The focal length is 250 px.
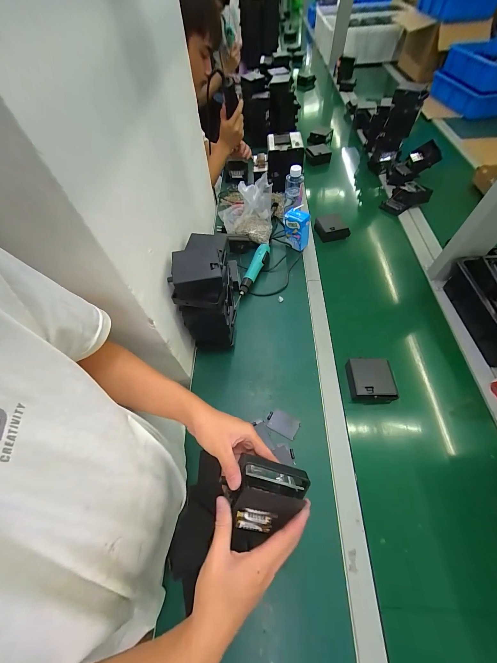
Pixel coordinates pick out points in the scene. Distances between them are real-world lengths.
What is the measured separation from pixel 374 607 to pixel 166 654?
329mm

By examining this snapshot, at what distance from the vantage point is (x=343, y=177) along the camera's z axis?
3.968ft

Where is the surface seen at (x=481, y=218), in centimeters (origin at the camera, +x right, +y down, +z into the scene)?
(51.2, -24.8, 55.3)

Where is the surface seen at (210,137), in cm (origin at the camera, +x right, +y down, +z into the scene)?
(-17.6, -91.0, 118.2)

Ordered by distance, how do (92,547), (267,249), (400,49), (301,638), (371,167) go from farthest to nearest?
(400,49), (371,167), (267,249), (301,638), (92,547)

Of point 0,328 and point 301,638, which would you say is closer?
point 0,328

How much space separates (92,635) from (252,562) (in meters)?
0.165

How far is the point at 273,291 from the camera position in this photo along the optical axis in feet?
2.380

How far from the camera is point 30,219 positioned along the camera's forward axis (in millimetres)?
254

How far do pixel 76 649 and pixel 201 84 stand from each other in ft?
4.447

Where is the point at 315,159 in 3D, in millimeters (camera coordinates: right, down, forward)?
(305, -789, 1155)

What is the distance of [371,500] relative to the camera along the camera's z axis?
1.597 feet

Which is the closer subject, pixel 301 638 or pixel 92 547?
pixel 92 547

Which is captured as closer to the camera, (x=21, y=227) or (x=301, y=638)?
(x=21, y=227)

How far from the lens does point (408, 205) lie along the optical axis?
89.8 cm

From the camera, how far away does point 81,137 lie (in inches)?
19.26

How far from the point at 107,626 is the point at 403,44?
3.094m

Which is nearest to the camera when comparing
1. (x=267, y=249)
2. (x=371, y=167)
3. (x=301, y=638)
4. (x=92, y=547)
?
(x=92, y=547)

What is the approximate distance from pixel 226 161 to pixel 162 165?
720 mm

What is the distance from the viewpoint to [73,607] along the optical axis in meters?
0.229

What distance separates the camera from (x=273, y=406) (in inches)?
22.11

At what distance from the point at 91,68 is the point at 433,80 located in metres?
2.270

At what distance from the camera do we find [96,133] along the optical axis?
47.4cm
